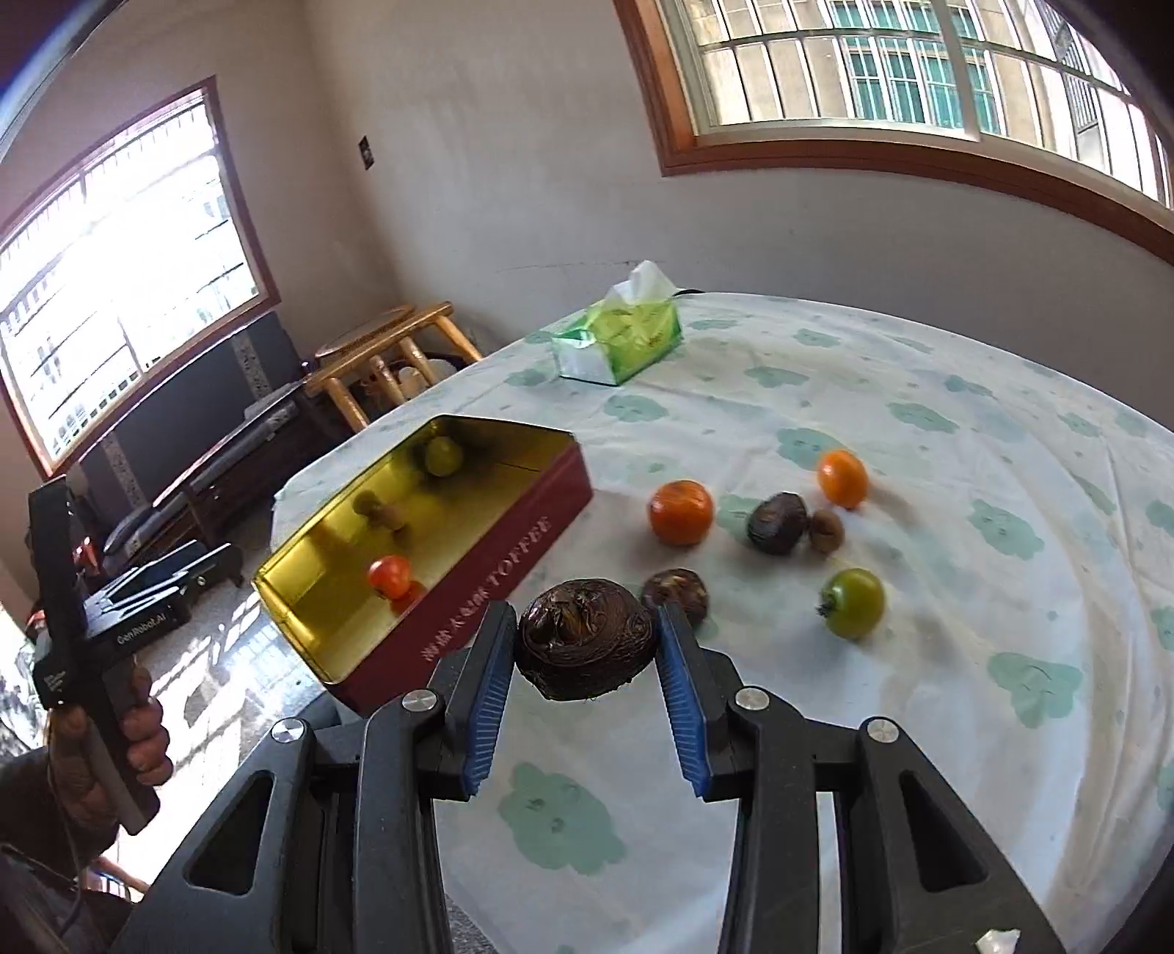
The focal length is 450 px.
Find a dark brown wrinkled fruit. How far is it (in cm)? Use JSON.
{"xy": [585, 637], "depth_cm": 10.7}
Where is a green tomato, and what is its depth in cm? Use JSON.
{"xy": [853, 594], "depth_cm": 18.8}
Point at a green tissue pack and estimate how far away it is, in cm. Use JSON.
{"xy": [629, 329], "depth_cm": 47.1}
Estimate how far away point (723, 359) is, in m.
0.475
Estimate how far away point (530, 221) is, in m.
1.356
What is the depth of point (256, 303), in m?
1.974
